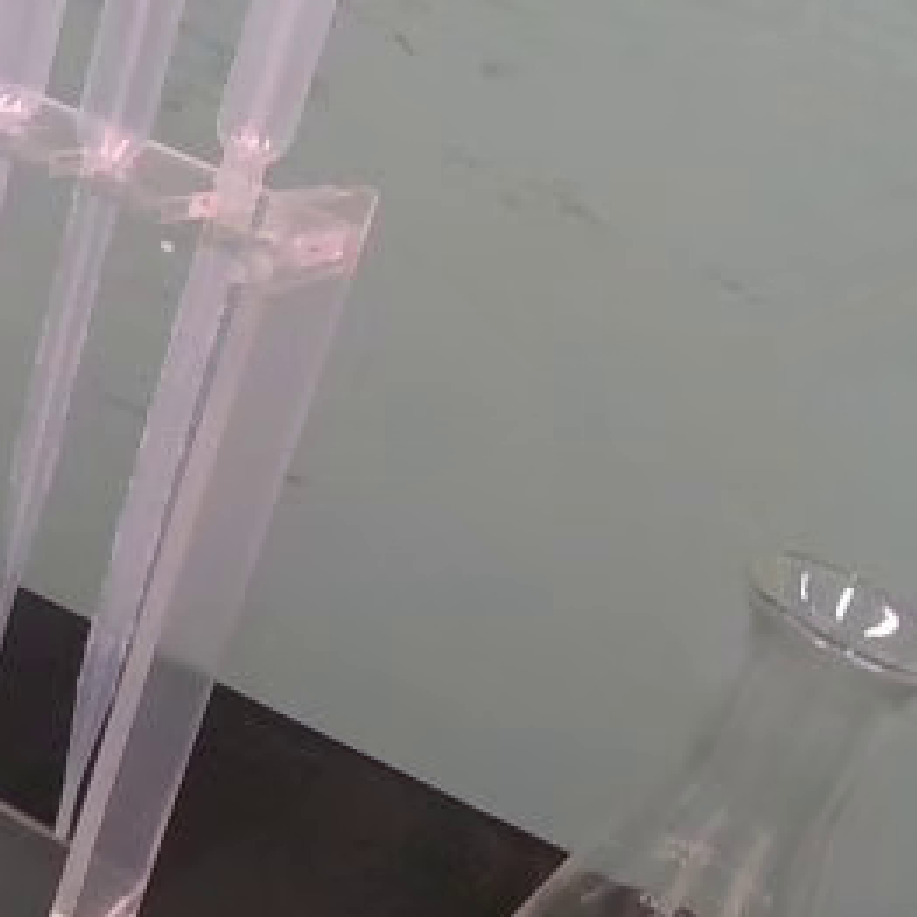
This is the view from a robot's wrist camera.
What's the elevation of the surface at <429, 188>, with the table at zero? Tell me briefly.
Its height is 13 cm.
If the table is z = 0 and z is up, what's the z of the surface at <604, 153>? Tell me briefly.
Its height is 18 cm.
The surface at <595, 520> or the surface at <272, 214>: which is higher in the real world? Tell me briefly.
It's the surface at <272, 214>.
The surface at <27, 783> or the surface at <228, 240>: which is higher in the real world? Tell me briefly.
The surface at <228, 240> is higher.
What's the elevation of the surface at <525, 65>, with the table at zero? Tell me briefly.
Its height is 20 cm.
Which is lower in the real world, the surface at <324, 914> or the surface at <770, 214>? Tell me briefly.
It's the surface at <324, 914>.
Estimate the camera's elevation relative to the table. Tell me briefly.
The camera is at 23 cm.
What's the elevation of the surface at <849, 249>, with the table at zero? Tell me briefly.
Its height is 17 cm.
